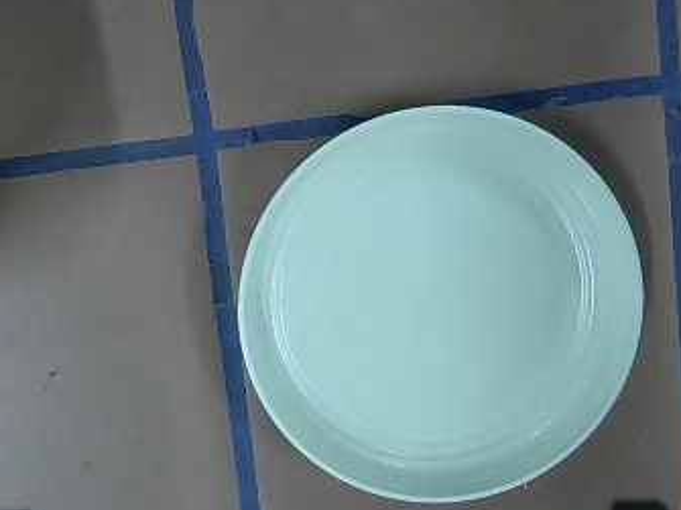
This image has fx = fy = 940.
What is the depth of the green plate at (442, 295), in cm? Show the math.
Real span ≈ 20.1 cm
Opposite edges: (240, 303), (641, 303)
Span in pixels = 641 - 240 = 401 px
Depth = focal length · real span / span in pixels = 940 · 20.1 / 401 = 47.1 cm
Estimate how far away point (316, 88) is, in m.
0.476
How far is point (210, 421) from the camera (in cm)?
49.5
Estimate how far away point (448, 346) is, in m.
0.485
